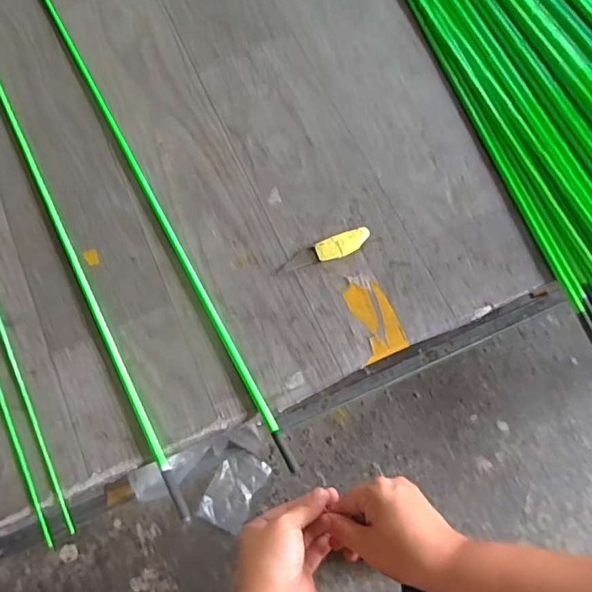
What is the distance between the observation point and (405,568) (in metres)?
0.359

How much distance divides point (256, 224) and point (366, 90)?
213 millimetres

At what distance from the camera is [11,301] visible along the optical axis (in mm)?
497

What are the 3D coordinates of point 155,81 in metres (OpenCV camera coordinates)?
(-0.160, -0.244, 0.592)

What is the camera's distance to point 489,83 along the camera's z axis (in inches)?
23.27

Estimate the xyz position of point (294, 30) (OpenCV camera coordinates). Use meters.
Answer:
(-0.002, -0.316, 0.622)

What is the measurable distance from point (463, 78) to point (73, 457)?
1.890ft

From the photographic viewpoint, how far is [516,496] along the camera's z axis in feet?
3.766

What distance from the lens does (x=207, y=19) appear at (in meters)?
0.622

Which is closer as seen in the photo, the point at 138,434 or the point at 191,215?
the point at 138,434

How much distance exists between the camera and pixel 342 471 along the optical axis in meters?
1.203

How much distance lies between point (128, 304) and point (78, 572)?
0.909 m

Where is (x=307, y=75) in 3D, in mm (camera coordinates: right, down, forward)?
(13, -256, 605)

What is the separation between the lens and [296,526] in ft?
1.299

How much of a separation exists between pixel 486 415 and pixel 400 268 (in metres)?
0.841

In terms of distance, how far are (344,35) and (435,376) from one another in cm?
85.9

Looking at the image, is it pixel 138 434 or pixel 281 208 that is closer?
pixel 138 434

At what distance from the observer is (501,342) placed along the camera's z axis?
4.157 feet

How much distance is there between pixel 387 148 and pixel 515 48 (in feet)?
0.633

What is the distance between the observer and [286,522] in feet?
1.300

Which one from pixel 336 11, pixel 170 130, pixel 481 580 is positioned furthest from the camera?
pixel 336 11

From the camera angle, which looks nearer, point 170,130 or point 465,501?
point 170,130

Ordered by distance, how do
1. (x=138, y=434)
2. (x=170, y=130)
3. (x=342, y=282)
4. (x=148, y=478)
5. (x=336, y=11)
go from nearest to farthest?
(x=138, y=434), (x=342, y=282), (x=170, y=130), (x=336, y=11), (x=148, y=478)
